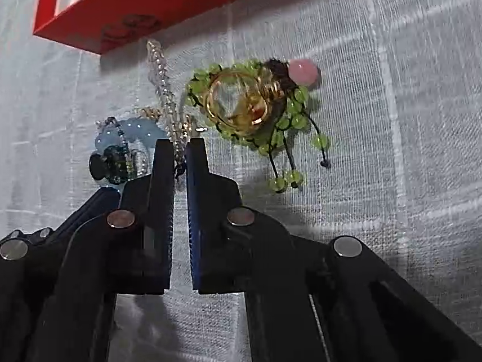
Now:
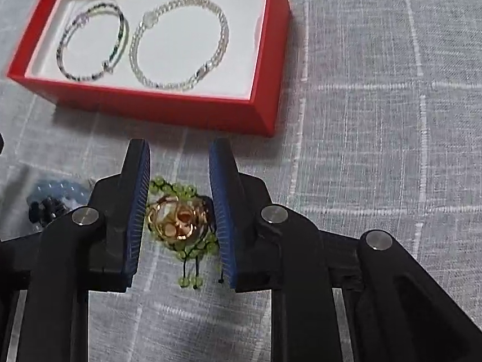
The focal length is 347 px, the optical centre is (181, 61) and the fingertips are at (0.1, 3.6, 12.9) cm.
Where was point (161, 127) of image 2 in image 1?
[202, 17]
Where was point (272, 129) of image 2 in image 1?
out of view
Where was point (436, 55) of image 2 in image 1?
out of view
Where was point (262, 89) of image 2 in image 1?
out of view
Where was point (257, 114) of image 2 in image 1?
out of view
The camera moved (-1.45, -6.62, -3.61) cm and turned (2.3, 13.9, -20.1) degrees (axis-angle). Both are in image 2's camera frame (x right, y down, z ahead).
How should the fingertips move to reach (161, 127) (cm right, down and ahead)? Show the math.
Match in image 1: (202, 17)
Lens distortion: small
Without the rotation = (202, 17) rotated by (-2.3, -13.9, 20.1) degrees = (131, 26)
Disparity in y = 26 - 127 = -101 px
Pixels from centre = 26 - 61 = -35 px
Depth = (focal length * move down - pixels from centre * move ahead) / disparity = (347 * (-6.62) - (-35) * (-3.61)) / (-101) = (-2297.14 - 126.35) / (-101) = -2423.49 / (-101) = 24.0 cm
Right of the camera = (x - centre x) * depth / focal length = (161 - 181) * 24.0 / 347 = -1.4 cm
Down from the camera = (y - centre y) * depth / focal length = (127 - 61) * 24.0 / 347 = 4.6 cm
Offset = (right, down, depth) - fingertips = (-1.4, 4.6, 24.0) - (0.1, 3.6, 12.9) = (-1.5, 1.0, 11.1) cm
Between the fingers? no
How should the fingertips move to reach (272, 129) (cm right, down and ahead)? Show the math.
Match in image 1: out of view, so can't triangulate
Depth ~ 19.4 cm
Right of the camera ~ 5.3 cm
Down from the camera ~ 4.0 cm
Offset = (right, down, depth) - fingertips = (5.3, 4.0, 19.4) - (0.1, 3.6, 12.9) = (5.2, 0.4, 6.5) cm
Between the fingers? no
